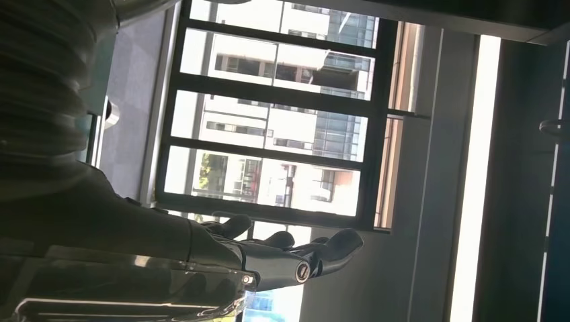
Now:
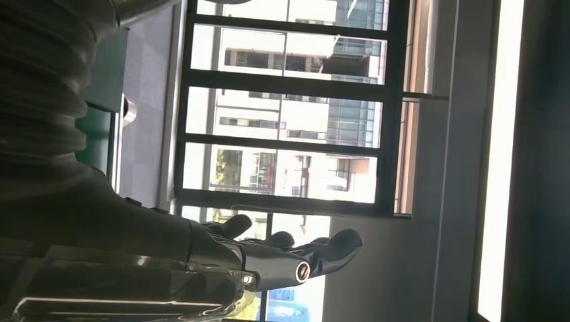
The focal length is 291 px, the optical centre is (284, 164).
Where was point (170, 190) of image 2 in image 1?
[151, 193]
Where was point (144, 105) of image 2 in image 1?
[130, 106]
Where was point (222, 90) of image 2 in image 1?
[211, 95]
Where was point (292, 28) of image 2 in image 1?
[284, 39]
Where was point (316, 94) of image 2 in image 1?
[304, 106]
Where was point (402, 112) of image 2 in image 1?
[386, 128]
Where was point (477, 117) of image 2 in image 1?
[457, 136]
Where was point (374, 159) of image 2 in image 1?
[358, 172]
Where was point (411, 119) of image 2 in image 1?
[395, 136]
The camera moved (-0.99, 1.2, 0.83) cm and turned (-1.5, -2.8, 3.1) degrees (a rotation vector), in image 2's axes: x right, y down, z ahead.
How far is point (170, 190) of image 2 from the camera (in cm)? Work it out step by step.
In image 1: (151, 193)
Lens distortion: small
Without the rotation = (151, 193) rotated by (1.5, 2.8, -3.1) degrees = (170, 191)
Shift in y = 191 − 190 = 1 px, too small to triangulate
Depth ≈ 255.0 cm
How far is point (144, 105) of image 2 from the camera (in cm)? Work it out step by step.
In image 1: (130, 106)
Lens distortion: small
Without the rotation = (130, 106) rotated by (1.5, 2.8, -3.1) degrees = (144, 107)
Shift in y = 107 − 105 = 2 px, too small to triangulate
Depth ≈ 212.1 cm
